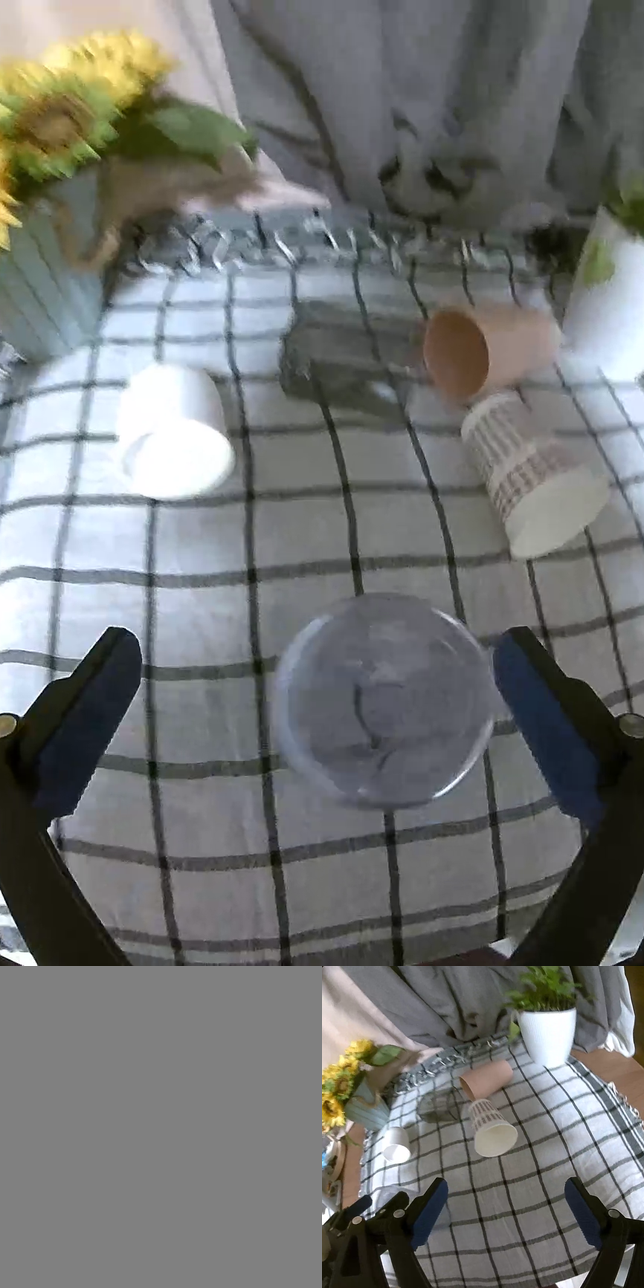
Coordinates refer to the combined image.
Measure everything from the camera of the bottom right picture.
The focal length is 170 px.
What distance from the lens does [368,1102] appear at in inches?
15.22

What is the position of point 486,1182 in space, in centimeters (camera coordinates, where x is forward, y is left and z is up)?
(27.2, -0.5, -9.4)

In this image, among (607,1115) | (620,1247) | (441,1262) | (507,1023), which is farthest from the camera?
(507,1023)

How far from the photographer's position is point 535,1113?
0.314 meters

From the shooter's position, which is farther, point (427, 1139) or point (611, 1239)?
point (427, 1139)

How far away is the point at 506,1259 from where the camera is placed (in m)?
0.192

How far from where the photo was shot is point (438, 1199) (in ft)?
0.307

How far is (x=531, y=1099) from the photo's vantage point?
33.6 cm

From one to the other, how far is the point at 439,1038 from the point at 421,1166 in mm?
373

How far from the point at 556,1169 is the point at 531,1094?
0.562ft

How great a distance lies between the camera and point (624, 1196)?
0.174 meters

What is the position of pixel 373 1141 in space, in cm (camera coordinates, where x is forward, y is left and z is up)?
(44.9, 35.6, -4.1)

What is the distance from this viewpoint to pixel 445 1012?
15.08 inches

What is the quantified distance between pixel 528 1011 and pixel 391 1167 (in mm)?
464

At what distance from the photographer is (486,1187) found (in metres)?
0.267

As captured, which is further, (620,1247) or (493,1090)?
(493,1090)

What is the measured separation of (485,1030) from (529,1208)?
1.545 feet
